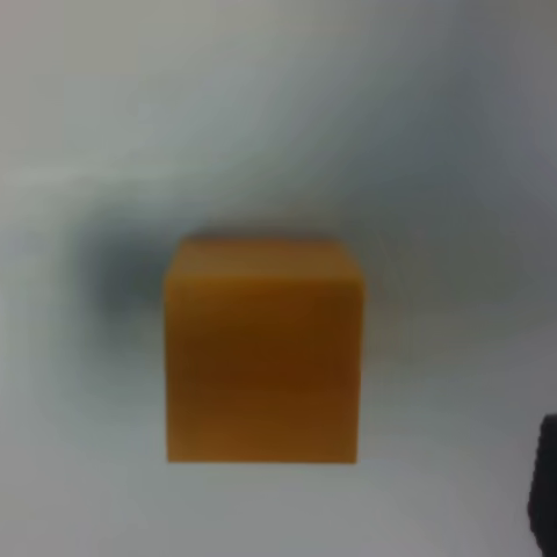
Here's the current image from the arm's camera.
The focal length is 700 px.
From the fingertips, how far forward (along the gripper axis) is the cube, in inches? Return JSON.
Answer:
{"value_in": 0.9}
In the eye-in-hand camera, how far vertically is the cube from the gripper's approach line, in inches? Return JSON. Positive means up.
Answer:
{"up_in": 0.4}
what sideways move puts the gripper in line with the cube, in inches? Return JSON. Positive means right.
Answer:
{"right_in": 0.2}
